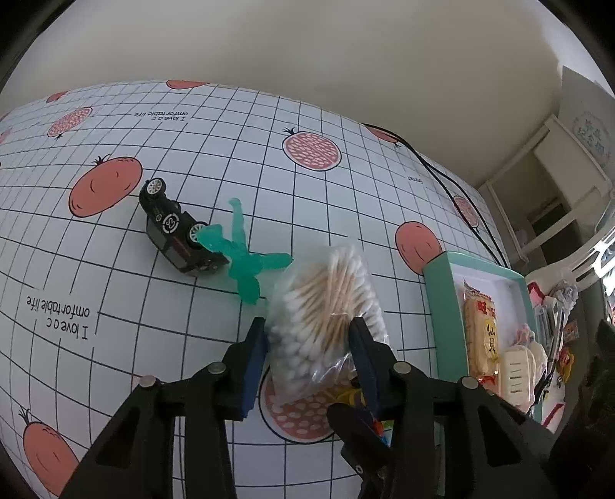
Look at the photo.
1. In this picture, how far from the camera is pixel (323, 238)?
6.3 inches.
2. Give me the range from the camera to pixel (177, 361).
3.8 inches.
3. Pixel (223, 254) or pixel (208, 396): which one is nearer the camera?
Pixel (208, 396).
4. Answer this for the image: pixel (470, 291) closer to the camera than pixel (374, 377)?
No.
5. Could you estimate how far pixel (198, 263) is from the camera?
3.9 inches.
